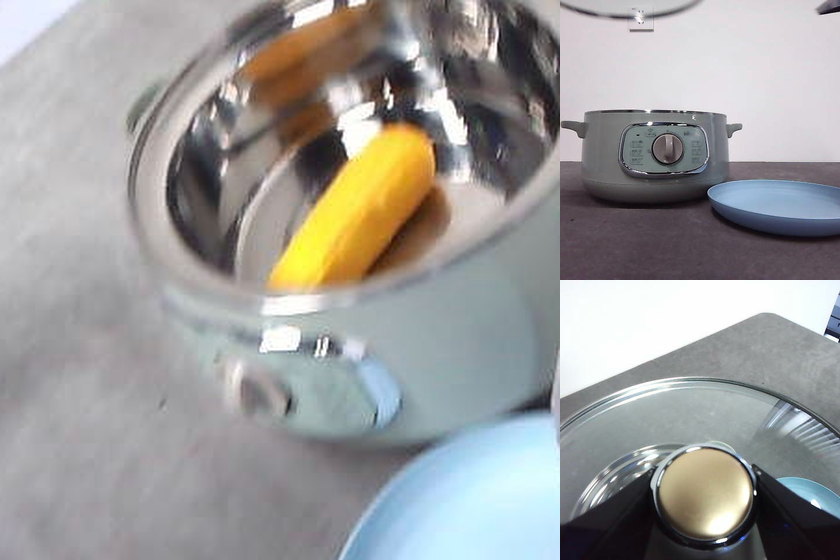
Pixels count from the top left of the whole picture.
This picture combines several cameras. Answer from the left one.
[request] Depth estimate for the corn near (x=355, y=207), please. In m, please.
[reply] 0.427m.
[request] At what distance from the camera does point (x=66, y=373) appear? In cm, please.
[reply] 55.0cm.
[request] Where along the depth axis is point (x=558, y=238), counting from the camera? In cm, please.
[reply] 33.4cm.
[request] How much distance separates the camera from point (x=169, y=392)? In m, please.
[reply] 0.508m.
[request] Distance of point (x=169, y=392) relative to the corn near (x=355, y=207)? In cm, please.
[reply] 17.0cm.
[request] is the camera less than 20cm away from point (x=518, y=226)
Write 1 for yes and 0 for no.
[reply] 0
